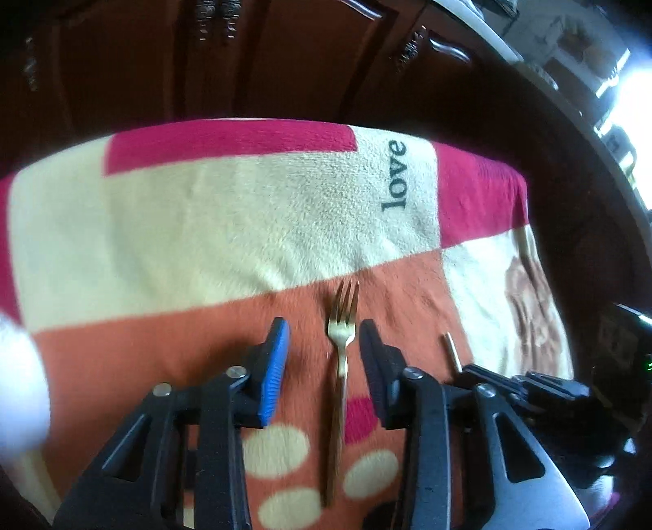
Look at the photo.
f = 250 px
Q: Distance, the point at (371, 123) to the point at (415, 124) (meters)? Roughly is fine. Just the number.
A: 0.15
Q: Distance, the point at (252, 361) to the point at (472, 93) (meters)? Roughly is fine. Just the number.
A: 0.87
Q: Distance, the point at (248, 469) to the point at (211, 303) (meters)? Roughly is fine. Just the number.
A: 0.10
Q: Okay, the point at (459, 122) versus the point at (252, 361): which one's closer to the camera?
A: point at (252, 361)
Q: Checking: how far is the point at (371, 123) from my camera right now (meters)? Roughly is fine. Just the number.
A: 0.60
Q: How much distance separates the camera from the point at (415, 124) (meters)? Roughly is fine. Just the number.
A: 0.63
Q: Find the distance between the point at (472, 93) and the camera. Give it in meters. Roughly is fine. Just the number.
A: 0.53
Q: Guess how far the point at (211, 303) is from the lens. Give it in meters. Roughly is fine. Just the number.
A: 0.13
